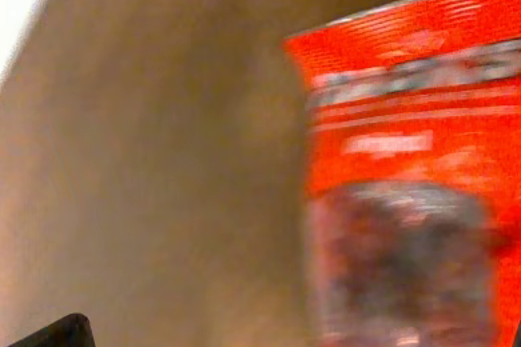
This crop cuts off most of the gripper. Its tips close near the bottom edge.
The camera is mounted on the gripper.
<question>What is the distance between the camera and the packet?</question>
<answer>186 millimetres</answer>
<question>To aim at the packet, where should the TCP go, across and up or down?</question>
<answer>right: 58 millimetres / up: 36 millimetres</answer>
